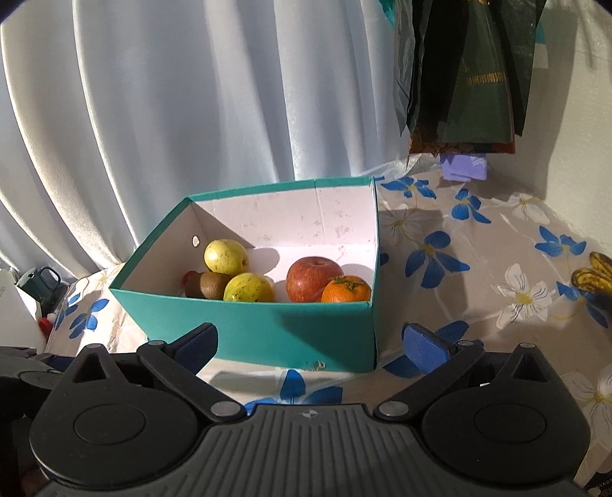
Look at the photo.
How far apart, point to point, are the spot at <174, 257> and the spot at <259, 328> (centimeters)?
Straight line: 22.9 cm.
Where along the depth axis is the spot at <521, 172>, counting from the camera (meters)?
I'd estimate 0.435 m.
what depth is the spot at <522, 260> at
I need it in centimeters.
32.1 cm or so.
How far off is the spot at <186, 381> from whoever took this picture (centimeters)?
About 6.5 cm from the camera.
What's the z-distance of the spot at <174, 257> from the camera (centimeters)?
Maybe 39.0 cm.
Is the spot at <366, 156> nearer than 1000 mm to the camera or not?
yes
